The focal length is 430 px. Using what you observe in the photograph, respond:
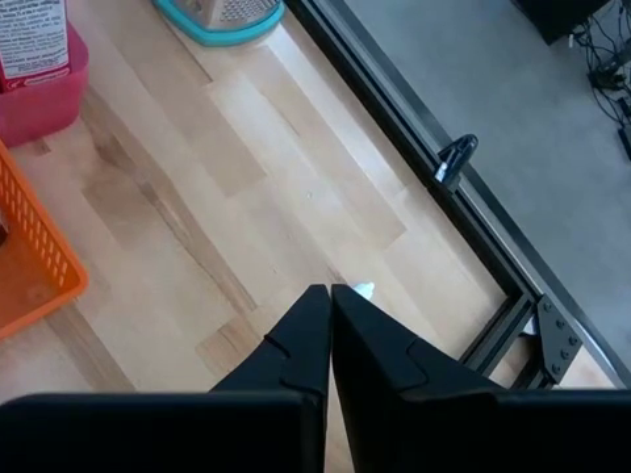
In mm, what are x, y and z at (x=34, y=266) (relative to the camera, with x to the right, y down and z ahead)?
(-179, 19, 264)

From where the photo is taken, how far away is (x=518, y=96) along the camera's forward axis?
211.0cm

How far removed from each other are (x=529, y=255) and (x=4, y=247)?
1.854 meters

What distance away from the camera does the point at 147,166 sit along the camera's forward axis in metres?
0.320

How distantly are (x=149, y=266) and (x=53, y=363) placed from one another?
0.084 meters

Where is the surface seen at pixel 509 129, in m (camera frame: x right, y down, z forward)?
(0.888, -0.492, 1.994)

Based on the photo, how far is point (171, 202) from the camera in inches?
12.57

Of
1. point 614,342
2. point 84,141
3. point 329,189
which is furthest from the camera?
point 614,342

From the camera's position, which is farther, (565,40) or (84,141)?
(565,40)

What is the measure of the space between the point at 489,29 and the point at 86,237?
95.18 inches

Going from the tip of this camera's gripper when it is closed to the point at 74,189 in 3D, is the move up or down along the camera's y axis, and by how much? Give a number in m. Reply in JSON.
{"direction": "up", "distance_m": 0.051}

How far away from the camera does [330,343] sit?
84 mm

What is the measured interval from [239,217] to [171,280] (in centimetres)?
7.4

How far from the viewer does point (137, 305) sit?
0.939ft

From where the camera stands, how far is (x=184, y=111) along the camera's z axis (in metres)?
0.349

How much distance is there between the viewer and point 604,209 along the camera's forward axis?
2093 mm

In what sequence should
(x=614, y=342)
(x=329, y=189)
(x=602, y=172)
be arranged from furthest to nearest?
1. (x=602, y=172)
2. (x=614, y=342)
3. (x=329, y=189)

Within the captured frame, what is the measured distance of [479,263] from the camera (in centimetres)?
43.0

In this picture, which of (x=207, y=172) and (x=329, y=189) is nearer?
(x=207, y=172)

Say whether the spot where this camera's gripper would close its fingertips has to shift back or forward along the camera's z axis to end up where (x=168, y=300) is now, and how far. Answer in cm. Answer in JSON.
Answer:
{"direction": "forward", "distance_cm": 18.6}

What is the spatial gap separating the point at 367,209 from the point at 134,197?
0.199m

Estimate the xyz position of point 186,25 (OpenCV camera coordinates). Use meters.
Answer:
(-0.113, -0.184, 0.365)

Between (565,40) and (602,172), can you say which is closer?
(602,172)

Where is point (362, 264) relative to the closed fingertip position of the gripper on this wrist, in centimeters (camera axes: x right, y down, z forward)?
(3.4, 0.6, 26.4)

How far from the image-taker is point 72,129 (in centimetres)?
30.5

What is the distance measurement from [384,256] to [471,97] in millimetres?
1816

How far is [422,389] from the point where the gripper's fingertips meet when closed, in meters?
0.052
